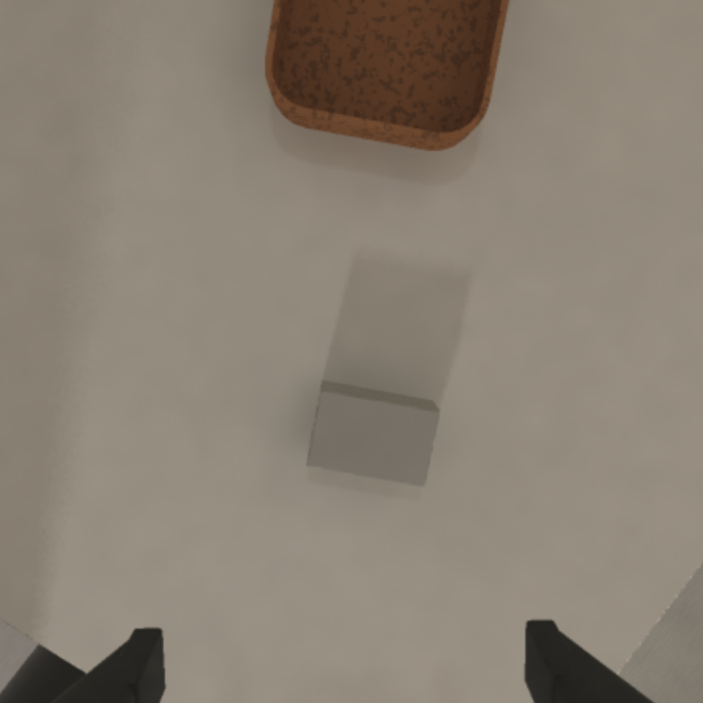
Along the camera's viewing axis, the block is three hundred forty-eight millimetres out.
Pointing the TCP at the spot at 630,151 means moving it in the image up.
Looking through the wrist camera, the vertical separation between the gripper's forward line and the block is nine millimetres up.
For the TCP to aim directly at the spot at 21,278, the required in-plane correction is one hundred fifty-nine millimetres to the left and eighty-one millimetres up.
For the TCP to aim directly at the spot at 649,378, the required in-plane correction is one hundred fifty-eight millimetres to the right and thirty millimetres up.
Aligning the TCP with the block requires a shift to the right.
